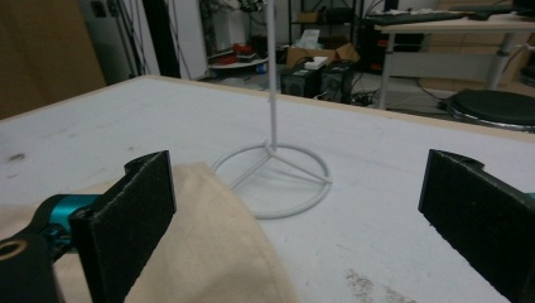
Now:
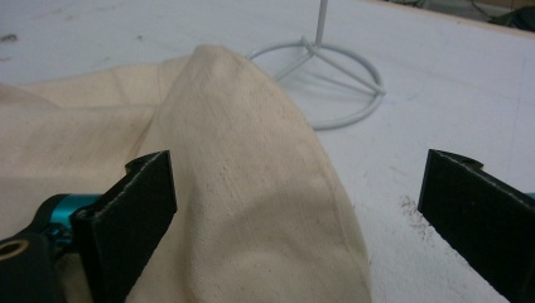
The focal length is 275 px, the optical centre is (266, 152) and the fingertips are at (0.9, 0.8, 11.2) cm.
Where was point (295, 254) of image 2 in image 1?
out of view
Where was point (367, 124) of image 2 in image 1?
[318, 209]
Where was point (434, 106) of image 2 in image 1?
[372, 189]
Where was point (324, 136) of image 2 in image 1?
[283, 223]
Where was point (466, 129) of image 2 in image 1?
[398, 206]
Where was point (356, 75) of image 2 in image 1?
[306, 169]
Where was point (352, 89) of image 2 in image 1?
[306, 180]
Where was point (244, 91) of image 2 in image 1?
[205, 200]
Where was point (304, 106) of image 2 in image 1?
[266, 199]
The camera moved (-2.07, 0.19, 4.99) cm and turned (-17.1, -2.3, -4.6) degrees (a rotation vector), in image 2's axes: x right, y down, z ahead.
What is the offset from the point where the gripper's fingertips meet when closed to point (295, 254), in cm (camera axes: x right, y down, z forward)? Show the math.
Same point in image 1: out of view, so can't triangulate
Estimated depth ≈ 12.1 cm
Right of the camera = (x − centre x) × depth / focal length = (295 − 266) × 12.1 / 275 = 1.3 cm
Down from the camera = (y − centre y) × depth / focal length = (254 − 152) × 12.1 / 275 = 4.5 cm
From the fingertips = (right, down, depth) − fingertips = (1.3, 4.5, 12.1) − (0.9, 0.8, 11.2) = (0.4, 3.7, 0.9) cm
Between the fingers? no
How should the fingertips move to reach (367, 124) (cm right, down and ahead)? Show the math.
Same point in image 1: (318, 209)
Lens distortion: small
With the camera's turn undone = (318, 209) rotated by (17.1, 2.3, 4.6) degrees = (327, 131)
Disparity in x = 327 − 367 = -40 px
Pixels from centre = 327 − 266 = 61 px
Depth = (focal length × move right − pixels from centre × move ahead) / disparity = (275 × (-2.07) − 61 × 4.99) / (-40) = (-569.25 − 304.39) / (-40) = -873.64 / (-40) = 21.8 cm
Right of the camera = (x − centre x) × depth / focal length = (367 − 266) × 21.8 / 275 = 8.0 cm
Down from the camera = (y − centre y) × depth / focal length = (124 − 152) × 21.8 / 275 = -2.2 cm
From the fingertips = (right, down, depth) − fingertips = (8.0, -2.2, 21.8) − (0.9, 0.8, 11.2) = (7.1, -3.0, 10.6) cm
Between the fingers? no
